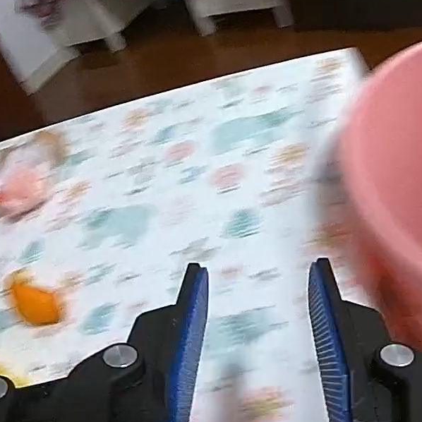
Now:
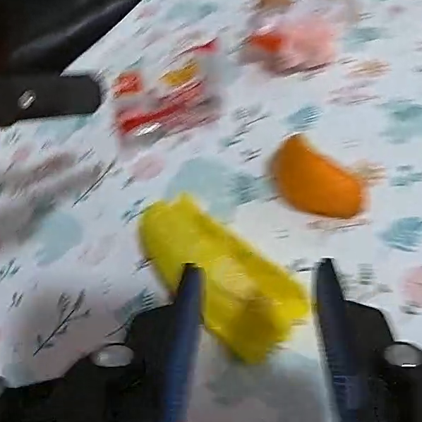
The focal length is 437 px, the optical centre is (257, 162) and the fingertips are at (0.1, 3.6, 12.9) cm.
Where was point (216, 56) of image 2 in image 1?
out of view
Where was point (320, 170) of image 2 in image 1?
[29, 294]
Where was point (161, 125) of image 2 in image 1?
out of view
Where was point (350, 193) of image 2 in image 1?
[48, 304]
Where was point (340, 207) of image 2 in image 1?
[48, 317]
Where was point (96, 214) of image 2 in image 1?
out of view
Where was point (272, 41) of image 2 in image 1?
out of view
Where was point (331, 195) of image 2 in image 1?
[39, 310]
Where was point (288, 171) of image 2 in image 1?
[17, 300]
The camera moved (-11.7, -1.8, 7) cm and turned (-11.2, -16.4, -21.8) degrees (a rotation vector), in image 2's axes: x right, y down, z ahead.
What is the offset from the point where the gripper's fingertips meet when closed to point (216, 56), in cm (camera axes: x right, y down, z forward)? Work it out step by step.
Match in image 1: out of view, so can't triangulate
Depth ≈ 29.2 cm
Right of the camera ≈ -2.7 cm
Down from the camera ≈ -7.3 cm
Offset = (right, down, depth) - fingertips = (-2.7, -7.3, 29.2) - (0.1, 3.6, 12.9) = (-2.8, -10.9, 16.3) cm
Between the fingers? no
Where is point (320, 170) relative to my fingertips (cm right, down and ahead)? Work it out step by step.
Match in image 1: (29, 294)
Lens distortion: too large to triangulate
Depth ≈ 21.5 cm
Right of the camera = (x - centre x) * depth / focal length = (320 - 257) * 21.5 / 437 = 3.1 cm
Down from the camera = (y - centre y) * depth / focal length = (170 - 162) * 21.5 / 437 = 0.4 cm
Offset = (right, down, depth) - fingertips = (3.1, 0.4, 21.5) - (0.1, 3.6, 12.9) = (3.0, -3.2, 8.6) cm
Between the fingers? no
